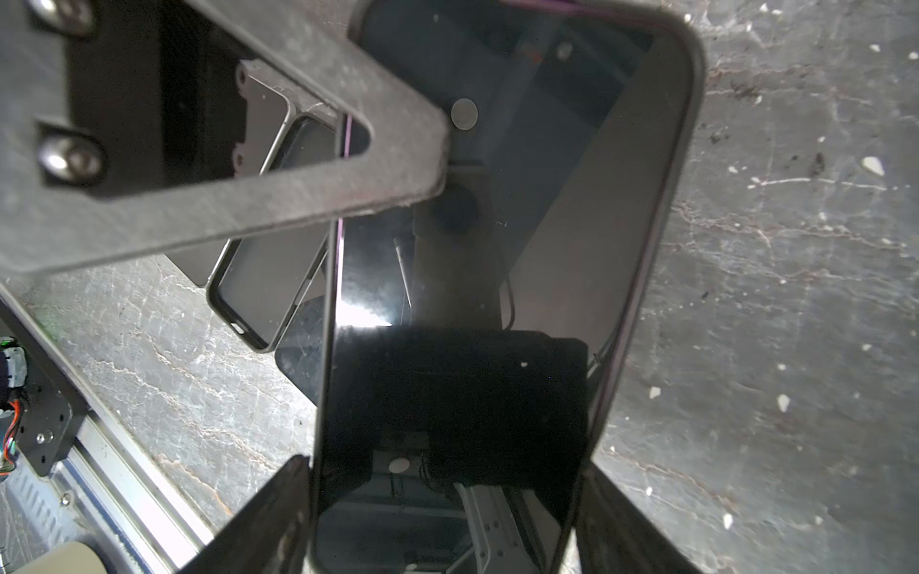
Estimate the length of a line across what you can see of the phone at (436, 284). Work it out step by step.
True span ≈ 7.7 cm
Edge pixels: (327, 274), (638, 305)
Span in pixels = sqrt((638 - 327)^2 + (305 - 274)^2) = 313 px
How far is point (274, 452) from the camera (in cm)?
22.2
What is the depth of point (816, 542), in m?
0.141
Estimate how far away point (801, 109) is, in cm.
15.2
